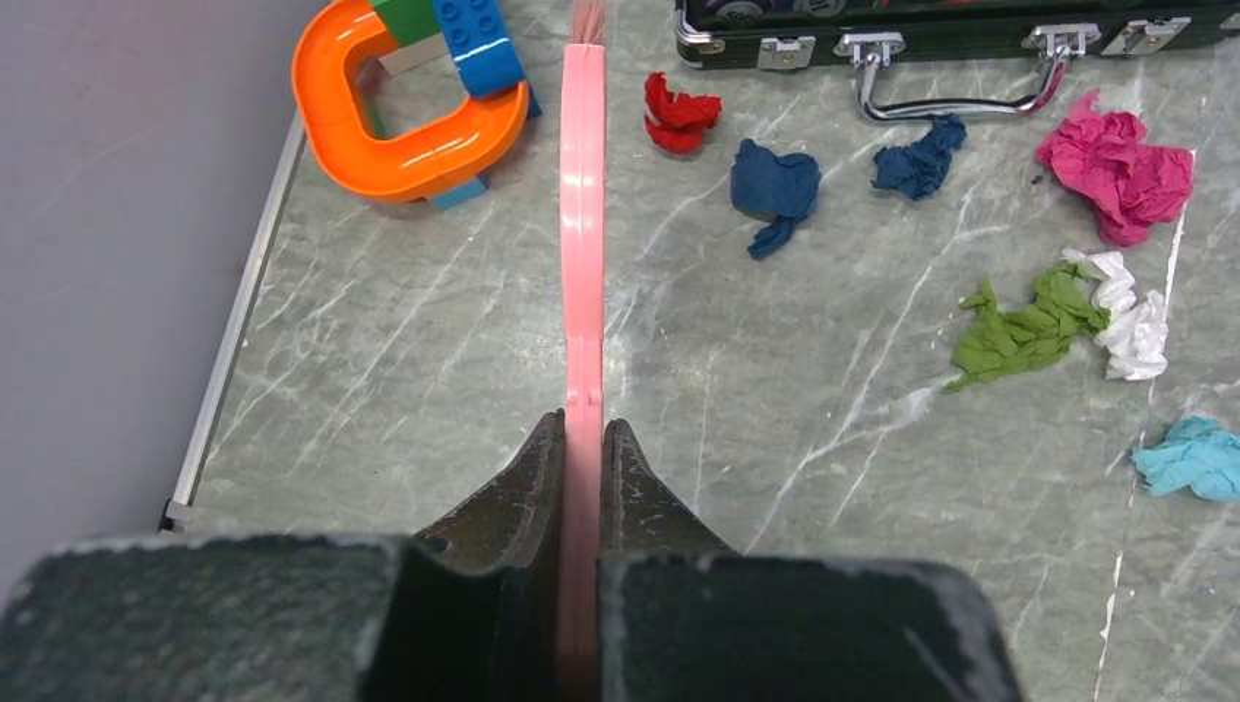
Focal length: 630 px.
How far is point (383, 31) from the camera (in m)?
0.358
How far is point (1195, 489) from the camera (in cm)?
30.4
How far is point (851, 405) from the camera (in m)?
0.341
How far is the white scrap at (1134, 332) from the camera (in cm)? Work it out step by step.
True size ≈ 6.8 cm
Edges: (1105, 253), (1151, 378)
Size in the image = sqrt((1151 - 1105)^2 + (378 - 253)^2) = 133 px
Depth = focal length * true size / size in the image = 630 * 6.8 / 133 = 32.2 cm
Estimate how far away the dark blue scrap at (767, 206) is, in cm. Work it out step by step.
True size ≈ 5.7 cm
Edges: (754, 259), (781, 157)
Size in the image = sqrt((781 - 754)^2 + (259 - 157)^2) = 106 px
Depth = focal length * true size / size in the image = 630 * 5.7 / 106 = 33.9 cm
